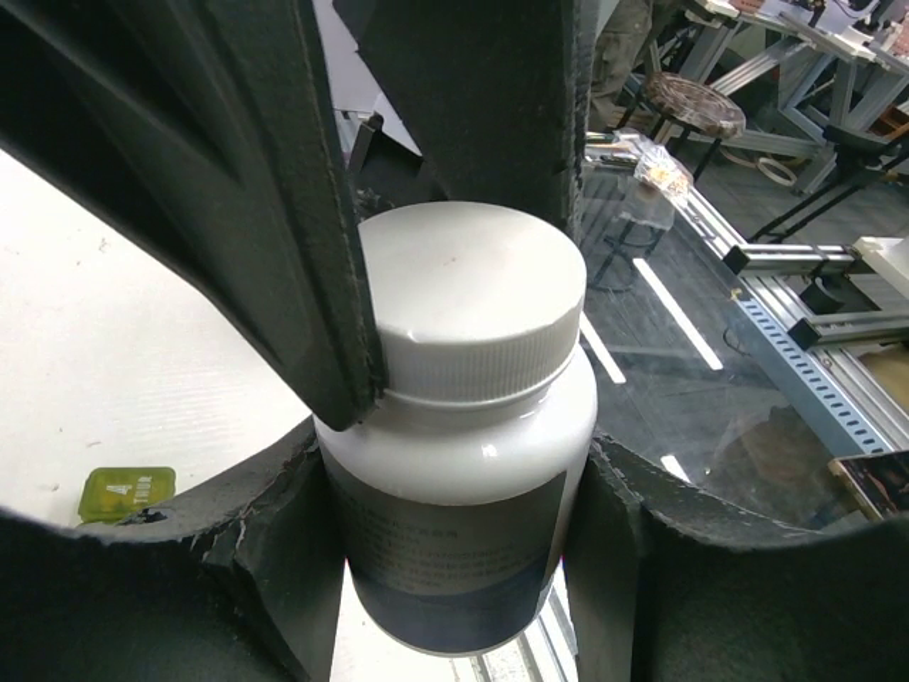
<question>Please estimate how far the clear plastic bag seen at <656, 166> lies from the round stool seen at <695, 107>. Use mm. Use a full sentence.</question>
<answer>The segment joining the clear plastic bag seen at <656, 166> and the round stool seen at <695, 107> has a length of 980 millimetres.</answer>
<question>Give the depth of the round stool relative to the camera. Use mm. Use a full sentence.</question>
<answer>Seen from the camera, the round stool lies at a depth of 1555 millimetres.</answer>
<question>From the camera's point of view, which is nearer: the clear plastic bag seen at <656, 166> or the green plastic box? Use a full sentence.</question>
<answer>Of the green plastic box and the clear plastic bag seen at <656, 166>, the one nearer the lens is the green plastic box.</answer>
